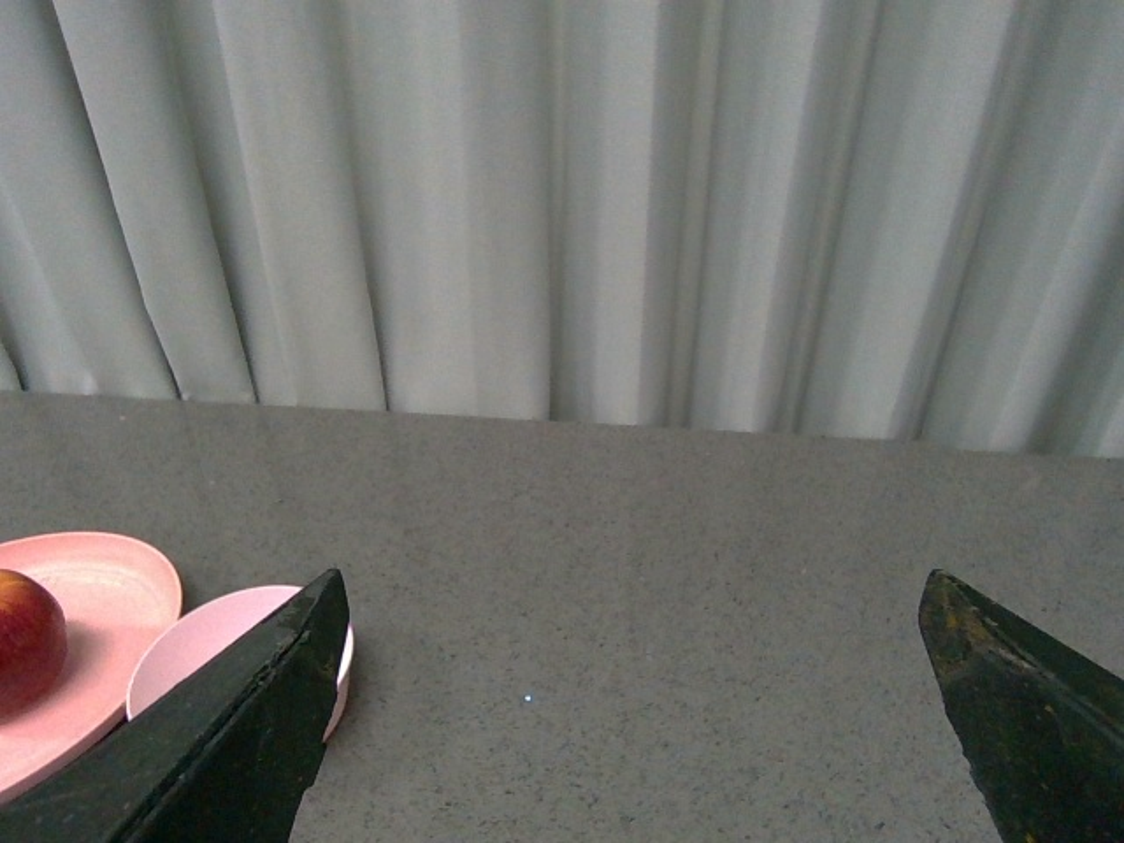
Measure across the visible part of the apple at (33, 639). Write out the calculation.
Actual size ≈ 7.3 cm
Edge pixels: (33, 580), (33, 701)
Size in the image = 701 - 580 = 121 px
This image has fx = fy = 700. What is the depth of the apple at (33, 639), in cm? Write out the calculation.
Depth = focal length * actual size / size in the image = 700 * 7.3 / 121 = 42.2 cm
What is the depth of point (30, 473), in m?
0.650
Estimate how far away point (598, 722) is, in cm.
41.7
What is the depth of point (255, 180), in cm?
60.9
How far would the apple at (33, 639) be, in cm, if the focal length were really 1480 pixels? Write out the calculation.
Depth = focal length * actual size / size in the image = 1480 * 7.3 / 121 = 89.3 cm
